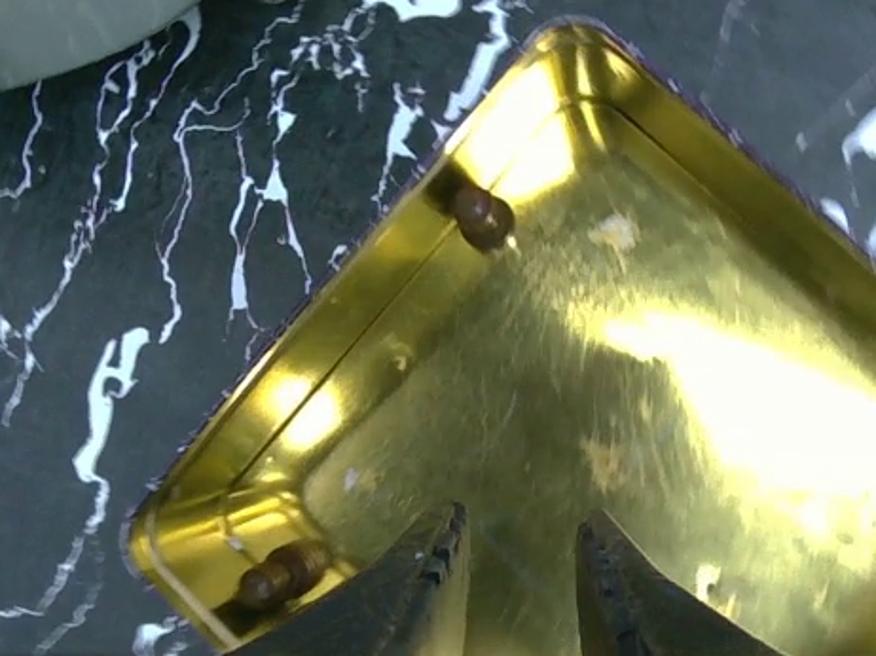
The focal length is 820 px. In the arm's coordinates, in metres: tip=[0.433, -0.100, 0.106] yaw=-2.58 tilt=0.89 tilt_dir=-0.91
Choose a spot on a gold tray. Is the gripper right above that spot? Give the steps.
Gold tray: at (666, 368)
Spot straight below the gripper: (560, 488)
Gap right in the picture: about 0.029 m
Gap up in the picture: about 0.034 m
Picture right, in the arm's axes = (cos(yaw), sin(yaw)) = (cos(-2.58), sin(-2.58)) = (-0.846, -0.533)
Picture up, in the arm's axes = (-sin(yaw), cos(yaw)) = (0.533, -0.846)
Move = gap right * picture right + gap up * picture up = 0.029 * (-0.846, -0.533) + 0.034 * (0.533, -0.846) = (-0.006, -0.044) m
Goal = tip + move = (0.433, -0.100) + (-0.006, -0.044) = (0.427, -0.144) m
Distance to move = sqrt((-0.006)^2 + (-0.044)^2) = 0.044 m
Lined up (within 0.02 m)? 0.044 >= 0.02, so no
